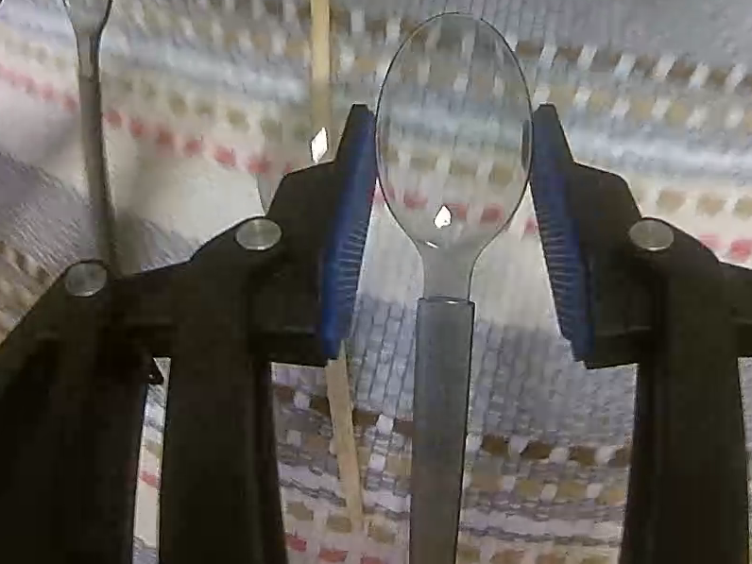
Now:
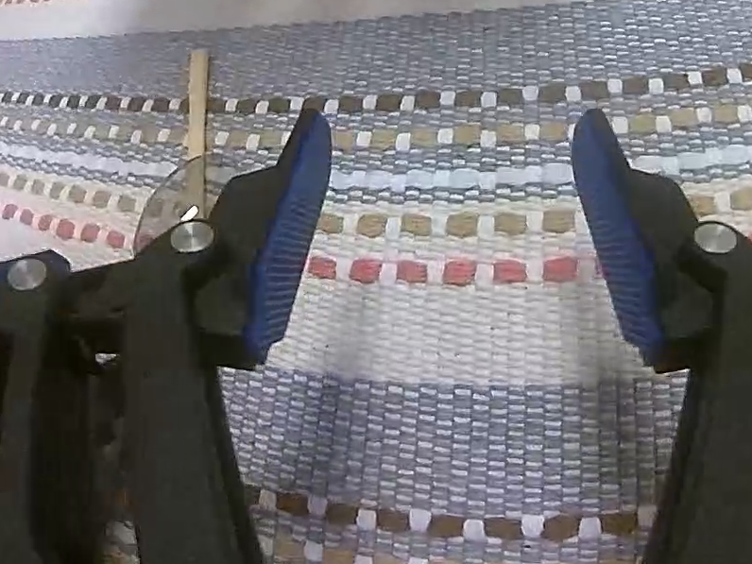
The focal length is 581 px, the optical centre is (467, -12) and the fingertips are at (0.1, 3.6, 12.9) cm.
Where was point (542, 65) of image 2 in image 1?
[680, 43]
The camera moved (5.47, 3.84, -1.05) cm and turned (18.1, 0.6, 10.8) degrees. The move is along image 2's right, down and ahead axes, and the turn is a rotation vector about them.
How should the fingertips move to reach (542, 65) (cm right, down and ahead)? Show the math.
Match in image 1: (680, 43)
Lens distortion: small
With the camera's turn undone = (680, 43) rotated by (-18.1, -0.6, -10.8) degrees = (713, 194)
Parallax in x = 713 − 542 = 171 px
Pixels from centre = 713 − 467 = 246 px
Depth = (focal length × move right − pixels from centre × move ahead) / parallax = (581 × 5.47 − 246 × (-1.05)) / 171 = (3178.07 − (-258.3)) / 171 = 3436.37 / 171 = 20.1 cm
Right of the camera = (x − centre x) × depth / focal length = (542 − 467) × 20.1 / 581 = 2.6 cm
Down from the camera = (y − centre y) × depth / focal length = (65 − (-12)) × 20.1 / 581 = 2.7 cm
Offset = (right, down, depth) − fingertips = (2.6, 2.7, 20.1) − (0.1, 3.6, 12.9) = (2.5, -0.9, 7.2) cm
Is that point where the fingertips would close? no
